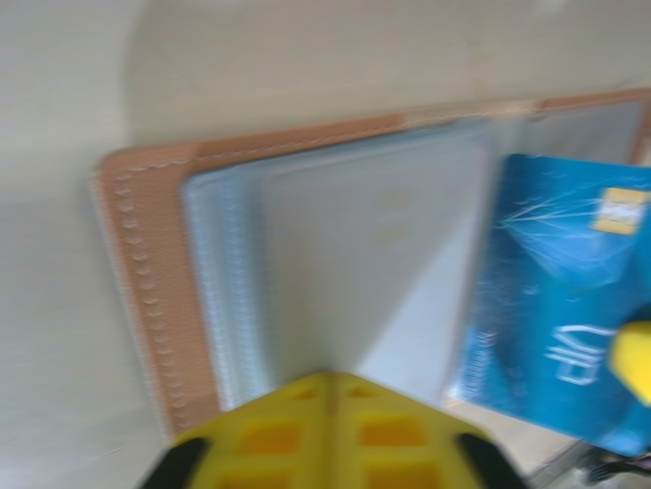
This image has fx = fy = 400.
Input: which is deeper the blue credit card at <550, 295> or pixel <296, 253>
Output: The blue credit card at <550, 295>.
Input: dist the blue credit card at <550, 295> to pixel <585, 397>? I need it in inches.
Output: 1.2 inches.
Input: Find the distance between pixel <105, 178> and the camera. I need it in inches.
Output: 2.4 inches.
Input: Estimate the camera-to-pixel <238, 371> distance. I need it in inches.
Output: 3.3 inches.
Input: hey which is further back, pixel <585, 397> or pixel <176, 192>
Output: Pixel <585, 397>.
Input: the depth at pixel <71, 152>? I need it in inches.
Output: 2.4 inches.
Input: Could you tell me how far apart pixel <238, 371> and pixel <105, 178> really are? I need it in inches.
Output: 1.8 inches.
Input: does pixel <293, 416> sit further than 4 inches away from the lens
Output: No.
